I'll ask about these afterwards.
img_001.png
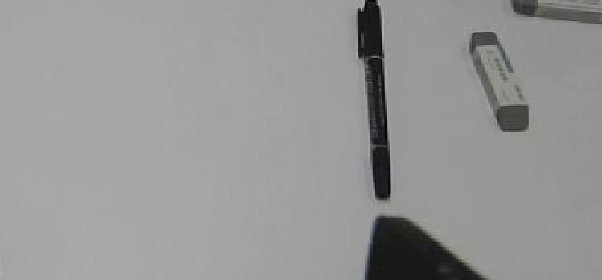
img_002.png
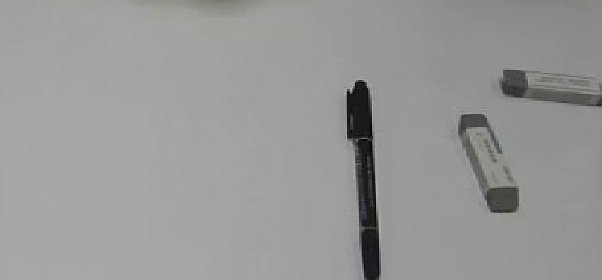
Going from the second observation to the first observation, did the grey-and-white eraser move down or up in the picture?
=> up
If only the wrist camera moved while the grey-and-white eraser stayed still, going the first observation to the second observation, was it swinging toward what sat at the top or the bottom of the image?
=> the top
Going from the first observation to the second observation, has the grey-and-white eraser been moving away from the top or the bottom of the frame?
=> the top
